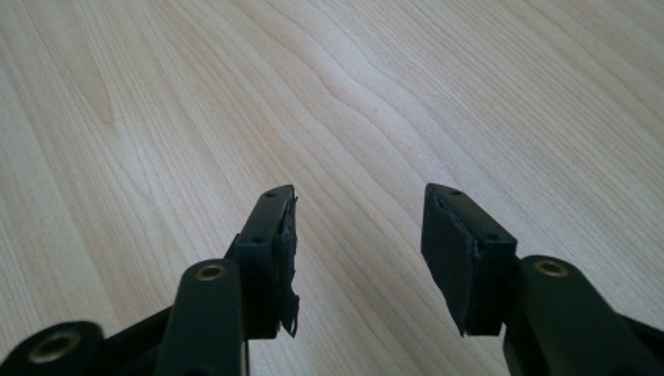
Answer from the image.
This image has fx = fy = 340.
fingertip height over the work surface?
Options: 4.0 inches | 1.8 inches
1.8 inches
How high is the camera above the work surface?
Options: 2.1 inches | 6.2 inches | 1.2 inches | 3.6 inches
6.2 inches
